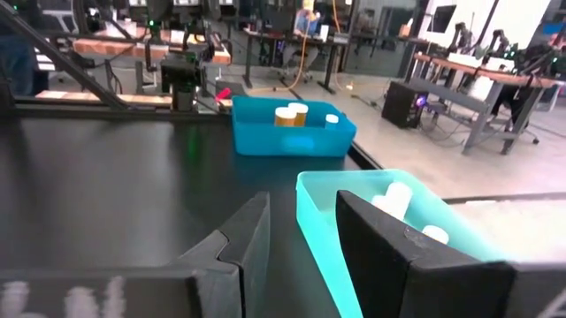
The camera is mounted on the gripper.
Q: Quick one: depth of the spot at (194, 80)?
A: 67.4 cm
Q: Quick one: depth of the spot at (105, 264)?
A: 30.8 cm
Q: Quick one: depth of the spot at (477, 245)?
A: 33.3 cm
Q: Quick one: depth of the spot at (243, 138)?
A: 54.9 cm
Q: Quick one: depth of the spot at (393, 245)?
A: 6.5 cm
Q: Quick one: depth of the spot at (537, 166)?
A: 295.4 cm
